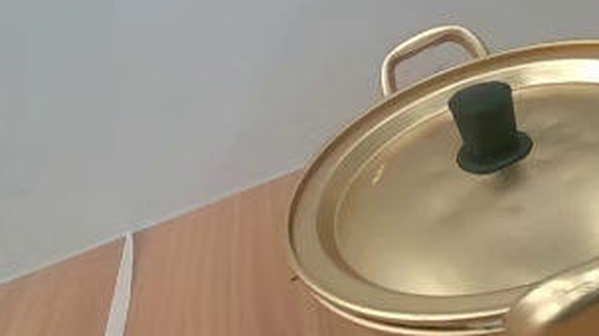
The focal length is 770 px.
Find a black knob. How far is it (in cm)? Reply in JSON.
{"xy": [483, 113], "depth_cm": 26.5}
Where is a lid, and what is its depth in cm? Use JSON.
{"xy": [431, 212], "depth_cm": 26.9}
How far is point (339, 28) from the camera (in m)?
0.46
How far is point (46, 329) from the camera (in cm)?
44.5
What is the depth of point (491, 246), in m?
0.25
